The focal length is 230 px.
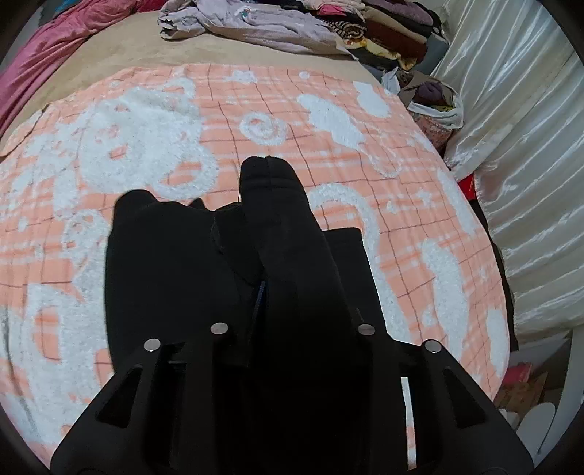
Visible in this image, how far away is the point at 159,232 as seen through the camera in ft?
0.520

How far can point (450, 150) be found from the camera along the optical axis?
106.4 cm

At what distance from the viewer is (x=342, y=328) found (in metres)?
0.090

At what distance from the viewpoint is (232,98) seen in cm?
28.8

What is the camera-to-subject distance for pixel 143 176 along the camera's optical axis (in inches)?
7.84

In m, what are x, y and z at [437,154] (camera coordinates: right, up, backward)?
(0.328, 0.176, -0.406)

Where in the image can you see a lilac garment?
(255, 26)

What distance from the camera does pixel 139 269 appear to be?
141 millimetres

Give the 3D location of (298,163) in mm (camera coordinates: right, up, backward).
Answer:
(8, 84, -262)

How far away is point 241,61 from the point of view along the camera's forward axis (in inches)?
14.39

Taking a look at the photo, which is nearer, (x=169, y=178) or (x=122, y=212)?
(x=122, y=212)

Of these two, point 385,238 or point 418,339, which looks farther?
point 385,238

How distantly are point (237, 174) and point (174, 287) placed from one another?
13.8 centimetres

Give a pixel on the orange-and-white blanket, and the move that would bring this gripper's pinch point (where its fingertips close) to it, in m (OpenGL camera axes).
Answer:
(328,145), offset (0.052, 0.155, -0.160)

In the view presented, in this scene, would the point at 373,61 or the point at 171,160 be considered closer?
the point at 171,160

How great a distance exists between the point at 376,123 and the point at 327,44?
33.2 cm

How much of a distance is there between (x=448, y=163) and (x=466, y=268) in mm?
1181

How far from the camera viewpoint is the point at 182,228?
0.167 metres

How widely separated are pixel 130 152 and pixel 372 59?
148.5cm
